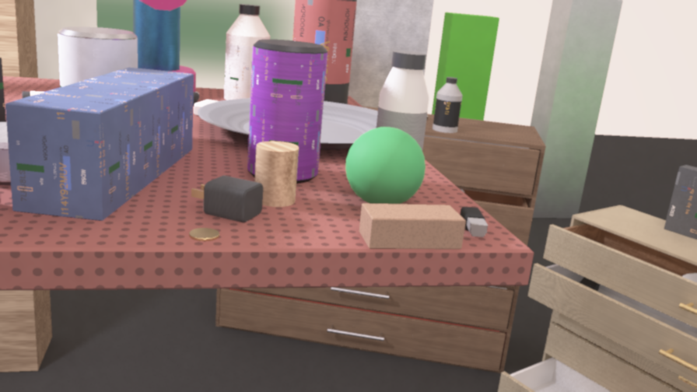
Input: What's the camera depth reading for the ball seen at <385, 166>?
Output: Approximately 51.4 cm
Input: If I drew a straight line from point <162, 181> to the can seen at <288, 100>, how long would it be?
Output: Approximately 12.9 cm
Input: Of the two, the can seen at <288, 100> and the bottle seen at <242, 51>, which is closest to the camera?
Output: The can
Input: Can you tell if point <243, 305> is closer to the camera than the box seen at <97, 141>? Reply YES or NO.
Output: NO
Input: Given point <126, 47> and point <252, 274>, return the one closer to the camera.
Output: Point <252, 274>
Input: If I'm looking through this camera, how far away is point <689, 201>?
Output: Approximately 164.0 cm
